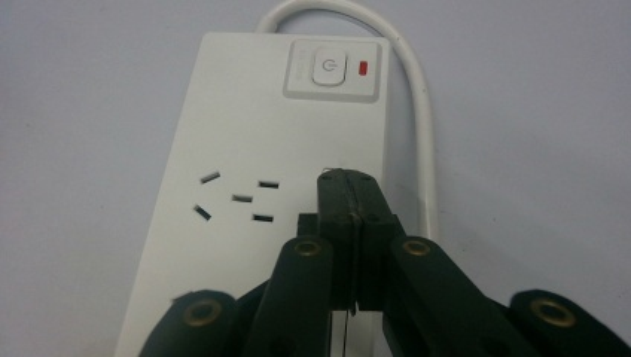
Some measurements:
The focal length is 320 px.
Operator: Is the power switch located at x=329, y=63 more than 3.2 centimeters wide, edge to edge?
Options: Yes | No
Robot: No
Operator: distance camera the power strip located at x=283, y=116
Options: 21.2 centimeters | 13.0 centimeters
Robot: 13.0 centimeters
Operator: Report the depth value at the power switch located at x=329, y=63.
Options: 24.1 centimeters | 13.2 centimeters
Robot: 13.2 centimeters
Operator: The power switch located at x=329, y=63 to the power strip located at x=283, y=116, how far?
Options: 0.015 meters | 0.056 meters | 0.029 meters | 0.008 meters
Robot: 0.029 meters
